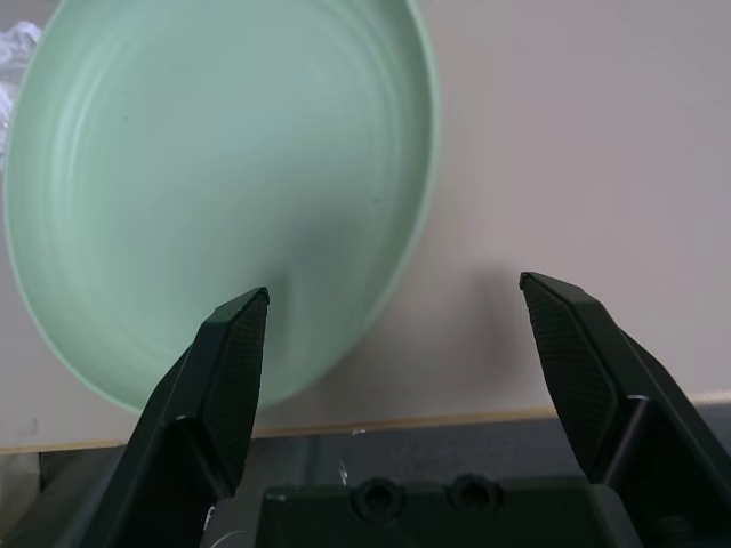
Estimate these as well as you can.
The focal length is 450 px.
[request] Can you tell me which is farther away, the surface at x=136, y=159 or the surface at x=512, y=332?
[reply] The surface at x=136, y=159
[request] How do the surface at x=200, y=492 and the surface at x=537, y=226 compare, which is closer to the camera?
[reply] The surface at x=200, y=492
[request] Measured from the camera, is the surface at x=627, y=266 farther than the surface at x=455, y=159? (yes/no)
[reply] No
